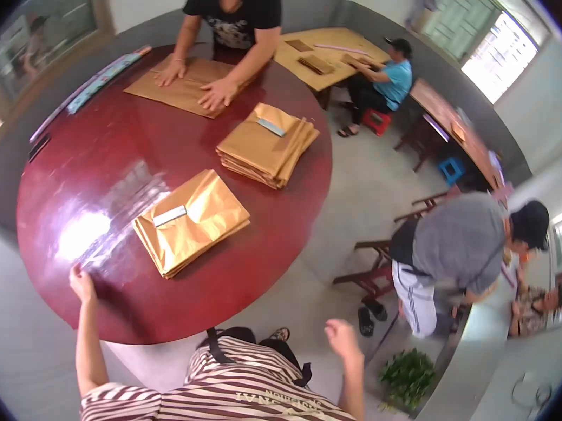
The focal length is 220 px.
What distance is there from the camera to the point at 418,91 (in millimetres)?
1665

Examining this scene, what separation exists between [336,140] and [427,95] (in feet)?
4.214

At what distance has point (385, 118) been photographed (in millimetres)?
2008

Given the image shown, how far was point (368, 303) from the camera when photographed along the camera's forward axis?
1.300 meters

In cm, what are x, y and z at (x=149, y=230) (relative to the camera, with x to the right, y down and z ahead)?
(-32.7, 4.8, 46.8)

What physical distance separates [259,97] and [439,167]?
2.161 m

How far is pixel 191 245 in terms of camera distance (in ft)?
1.546

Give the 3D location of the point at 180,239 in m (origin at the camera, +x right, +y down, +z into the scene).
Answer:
(-0.240, 0.069, 0.474)

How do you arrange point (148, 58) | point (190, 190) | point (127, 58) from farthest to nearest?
point (148, 58), point (127, 58), point (190, 190)

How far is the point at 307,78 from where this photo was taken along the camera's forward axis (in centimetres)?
132.9

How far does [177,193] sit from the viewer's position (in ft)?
1.712

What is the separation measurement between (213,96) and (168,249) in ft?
1.828

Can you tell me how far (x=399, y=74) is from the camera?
55.77 inches

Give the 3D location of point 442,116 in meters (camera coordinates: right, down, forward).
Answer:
(1.694, -0.988, 1.641)

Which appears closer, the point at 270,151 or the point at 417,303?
the point at 270,151

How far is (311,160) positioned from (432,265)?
643mm

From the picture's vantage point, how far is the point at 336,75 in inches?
57.47

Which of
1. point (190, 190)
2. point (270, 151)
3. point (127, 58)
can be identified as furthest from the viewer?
point (127, 58)

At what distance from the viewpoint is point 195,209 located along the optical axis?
0.519 m

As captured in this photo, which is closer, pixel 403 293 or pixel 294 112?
pixel 294 112

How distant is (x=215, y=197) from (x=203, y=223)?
0.238 ft

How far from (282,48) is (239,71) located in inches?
49.39
